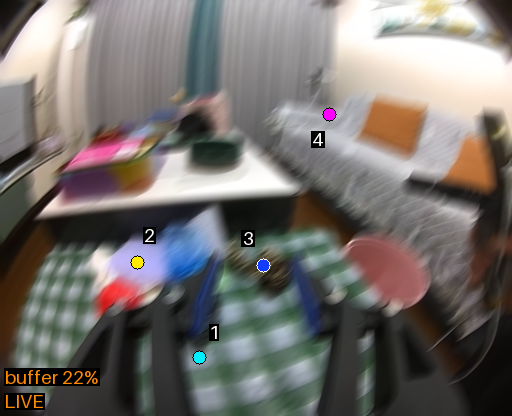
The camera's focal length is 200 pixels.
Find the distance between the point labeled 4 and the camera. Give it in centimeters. Around 173.5 centimetres.
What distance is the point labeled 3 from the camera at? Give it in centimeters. Around 30.9 centimetres.
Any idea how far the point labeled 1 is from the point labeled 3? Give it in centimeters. Around 17.4 centimetres.
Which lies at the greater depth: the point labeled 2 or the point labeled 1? The point labeled 2.
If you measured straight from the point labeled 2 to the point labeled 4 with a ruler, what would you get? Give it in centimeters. Around 202.4 centimetres.
